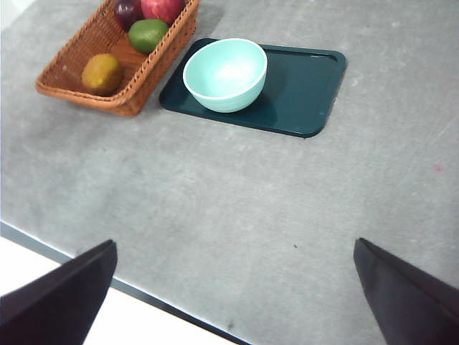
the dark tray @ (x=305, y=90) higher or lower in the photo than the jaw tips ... higher
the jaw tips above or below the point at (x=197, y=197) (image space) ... below
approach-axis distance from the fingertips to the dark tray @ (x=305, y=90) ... 381 mm
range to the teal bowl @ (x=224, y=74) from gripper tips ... 422 mm
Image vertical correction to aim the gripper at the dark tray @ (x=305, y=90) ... up
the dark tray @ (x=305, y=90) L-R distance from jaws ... 103 mm to the right
